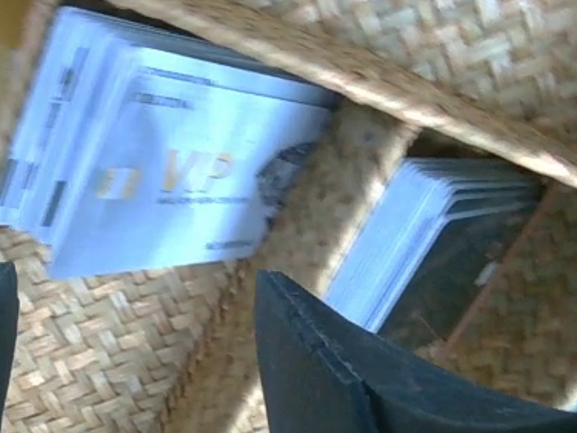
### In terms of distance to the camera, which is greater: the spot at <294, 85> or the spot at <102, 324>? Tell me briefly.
The spot at <102, 324> is the farther one.

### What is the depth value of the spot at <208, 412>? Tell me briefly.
21.4 centimetres or so.

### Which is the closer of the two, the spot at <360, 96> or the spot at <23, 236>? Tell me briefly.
It looks like the spot at <360, 96> is nearer.

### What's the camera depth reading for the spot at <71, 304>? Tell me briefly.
About 22.9 centimetres.

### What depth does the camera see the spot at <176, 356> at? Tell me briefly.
It's 24.6 centimetres away.

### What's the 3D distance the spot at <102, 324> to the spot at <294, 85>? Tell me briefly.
Somewhere around 11.4 centimetres.

